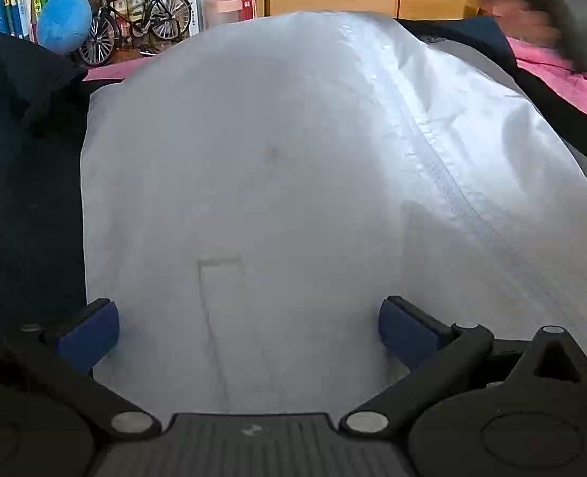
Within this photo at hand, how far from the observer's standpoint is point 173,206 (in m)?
0.17

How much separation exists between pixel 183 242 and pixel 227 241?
0.02 meters

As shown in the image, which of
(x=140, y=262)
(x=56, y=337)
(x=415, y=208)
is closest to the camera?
(x=56, y=337)

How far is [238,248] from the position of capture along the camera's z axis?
0.16 meters

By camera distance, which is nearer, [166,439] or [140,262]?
[166,439]

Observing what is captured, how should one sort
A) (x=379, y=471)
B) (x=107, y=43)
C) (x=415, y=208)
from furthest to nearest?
(x=107, y=43), (x=415, y=208), (x=379, y=471)

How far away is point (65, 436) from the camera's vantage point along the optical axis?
5.1 centimetres

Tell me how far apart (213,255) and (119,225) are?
4.3cm

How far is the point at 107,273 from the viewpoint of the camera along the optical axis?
144 millimetres

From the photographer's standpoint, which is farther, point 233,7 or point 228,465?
point 233,7

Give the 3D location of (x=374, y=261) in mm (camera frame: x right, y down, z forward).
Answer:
(33, 9, 160)

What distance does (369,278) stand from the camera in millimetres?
155

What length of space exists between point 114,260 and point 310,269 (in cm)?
7.8

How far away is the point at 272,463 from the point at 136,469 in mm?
20

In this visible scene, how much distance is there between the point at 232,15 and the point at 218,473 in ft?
1.74

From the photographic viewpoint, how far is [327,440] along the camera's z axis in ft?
0.19

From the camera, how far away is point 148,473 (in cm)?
4.8

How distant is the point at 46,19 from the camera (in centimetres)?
32.5

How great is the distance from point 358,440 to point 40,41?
1.539ft

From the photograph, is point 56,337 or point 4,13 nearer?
point 56,337

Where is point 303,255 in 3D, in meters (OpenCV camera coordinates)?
(0.004, 0.007, 0.160)

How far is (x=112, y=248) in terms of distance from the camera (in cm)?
15.1

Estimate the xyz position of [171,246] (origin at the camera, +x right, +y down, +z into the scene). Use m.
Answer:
(-0.049, 0.003, 0.156)
